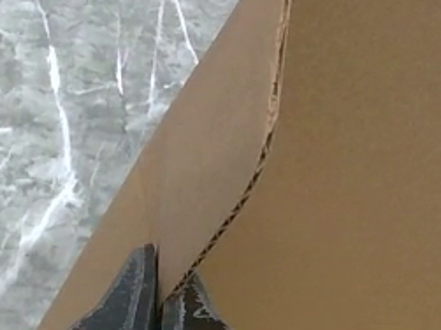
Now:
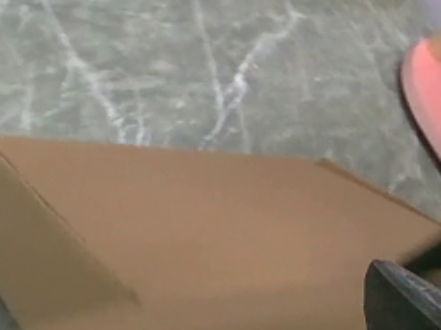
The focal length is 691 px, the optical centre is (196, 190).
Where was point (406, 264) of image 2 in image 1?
moved
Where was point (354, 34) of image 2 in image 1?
out of view
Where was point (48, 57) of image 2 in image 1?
hidden
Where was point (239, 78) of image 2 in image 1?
out of view
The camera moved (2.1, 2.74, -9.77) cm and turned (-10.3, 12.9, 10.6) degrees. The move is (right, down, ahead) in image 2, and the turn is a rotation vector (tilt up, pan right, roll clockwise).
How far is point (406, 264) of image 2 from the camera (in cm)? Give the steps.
Same point in image 1: it moved, so can't triangulate
Depth by eye ≈ 29.7 cm
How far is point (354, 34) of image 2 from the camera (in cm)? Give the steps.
Same point in image 1: out of view, so can't triangulate
Depth by eye ≈ 72.7 cm
